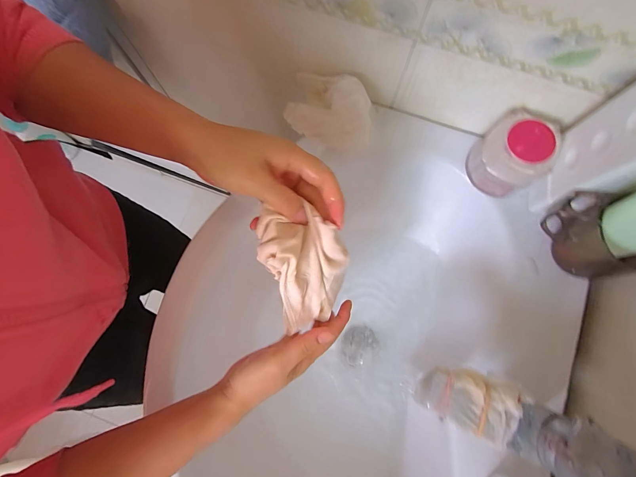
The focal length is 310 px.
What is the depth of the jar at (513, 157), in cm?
34.7
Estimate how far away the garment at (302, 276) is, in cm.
27.1
